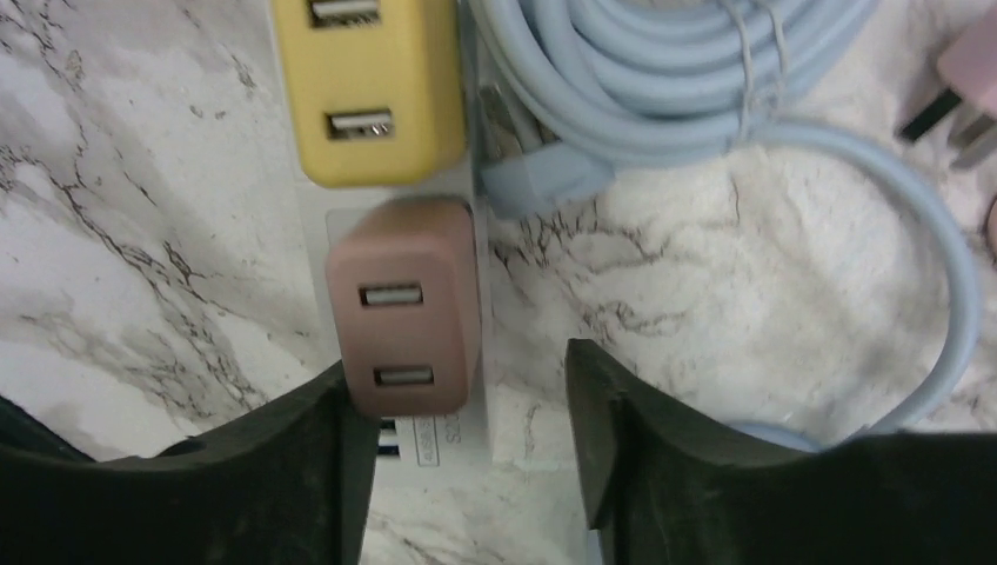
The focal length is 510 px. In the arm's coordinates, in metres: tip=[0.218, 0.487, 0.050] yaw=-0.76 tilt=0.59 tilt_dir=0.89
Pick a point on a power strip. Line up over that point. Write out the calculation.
Power strip: pixel (439, 434)
Going straight down, the gripper lands at: (479, 348)
Offset right in the image ≈ -0.014 m
Offset up in the image ≈ -0.032 m
Image right, in the arm's axes = (cos(yaw), sin(yaw)) = (cos(-0.76), sin(-0.76)) = (0.725, -0.689)
Image up, in the arm's axes = (-sin(yaw), cos(yaw)) = (0.689, 0.725)
Move = offset right × image right + offset up × image up = -0.014 × (0.725, -0.689) + (-0.032) × (0.689, 0.725) = (-0.032, -0.014) m
Goal = tip + move = (0.218, 0.487) + (-0.032, -0.014) = (0.186, 0.473) m
Distance to move = √((-0.032)² + (-0.014)²) = 0.035 m
Lined up before the move (within 0.02 m)? 0.035 ≥ 0.02, so no
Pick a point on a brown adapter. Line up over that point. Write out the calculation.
Brown adapter: pixel (403, 308)
Going straight down, the gripper lands at: (479, 348)
Offset right in the image ≈ -0.011 m
Offset up in the image ≈ 0.027 m
Image right, in the arm's axes = (cos(yaw), sin(yaw)) = (cos(-0.76), sin(-0.76)) = (0.725, -0.689)
Image up, in the arm's axes = (-sin(yaw), cos(yaw)) = (0.689, 0.725)
Move = offset right × image right + offset up × image up = -0.011 × (0.725, -0.689) + 0.027 × (0.689, 0.725) = (0.011, 0.027) m
Goal = tip + move = (0.218, 0.487) + (0.011, 0.027) = (0.229, 0.514) m
Distance to move = √(0.011² + 0.027²) = 0.029 m
Lined up before the move (within 0.02 m)? 0.029 ≥ 0.02, so no
